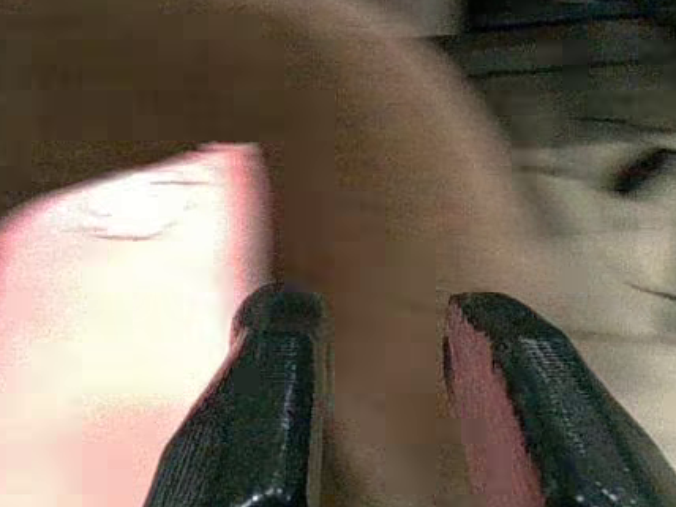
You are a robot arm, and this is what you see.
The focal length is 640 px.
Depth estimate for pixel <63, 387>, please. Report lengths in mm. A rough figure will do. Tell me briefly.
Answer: 406 mm from the camera.
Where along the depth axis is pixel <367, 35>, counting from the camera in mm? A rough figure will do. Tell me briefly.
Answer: The camera is 486 mm from pixel <367, 35>.
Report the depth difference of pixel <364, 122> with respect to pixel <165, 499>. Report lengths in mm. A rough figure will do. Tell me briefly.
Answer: Depth difference is 389 mm.
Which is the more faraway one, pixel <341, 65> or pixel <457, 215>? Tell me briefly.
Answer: Pixel <341, 65> sits farther back.
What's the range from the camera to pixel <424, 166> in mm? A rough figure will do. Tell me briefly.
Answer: 422 mm, roughly.
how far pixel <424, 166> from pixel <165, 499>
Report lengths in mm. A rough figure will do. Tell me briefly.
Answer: It comes to 378 mm.
